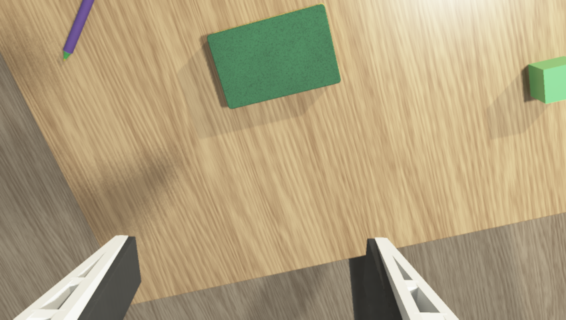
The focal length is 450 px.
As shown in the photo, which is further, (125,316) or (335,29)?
(125,316)

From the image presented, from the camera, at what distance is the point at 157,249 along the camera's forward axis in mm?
506

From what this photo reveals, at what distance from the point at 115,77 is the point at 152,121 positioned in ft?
0.177

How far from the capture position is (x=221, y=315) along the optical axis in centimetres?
149.4

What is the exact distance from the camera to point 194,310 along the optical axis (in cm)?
149.7

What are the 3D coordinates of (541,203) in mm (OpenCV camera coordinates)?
(259, 44, 447)

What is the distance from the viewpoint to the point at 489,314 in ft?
4.608

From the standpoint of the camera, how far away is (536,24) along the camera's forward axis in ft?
1.274

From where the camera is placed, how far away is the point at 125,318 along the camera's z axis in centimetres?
153.4

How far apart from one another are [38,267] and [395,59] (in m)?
1.484

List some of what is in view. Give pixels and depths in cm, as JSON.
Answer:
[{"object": "block", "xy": [548, 80], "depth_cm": 37.6}, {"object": "sponge", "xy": [275, 57], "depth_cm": 39.0}]

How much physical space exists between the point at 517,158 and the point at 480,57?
10.8 cm

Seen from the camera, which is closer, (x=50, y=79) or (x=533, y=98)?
(x=533, y=98)

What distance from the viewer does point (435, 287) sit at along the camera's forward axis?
1.386 metres

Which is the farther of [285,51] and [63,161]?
[63,161]

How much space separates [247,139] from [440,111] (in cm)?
18.8

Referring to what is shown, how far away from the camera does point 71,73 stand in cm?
44.0

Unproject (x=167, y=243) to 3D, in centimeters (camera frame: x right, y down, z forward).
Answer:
(-12.9, 9.3, 50.1)
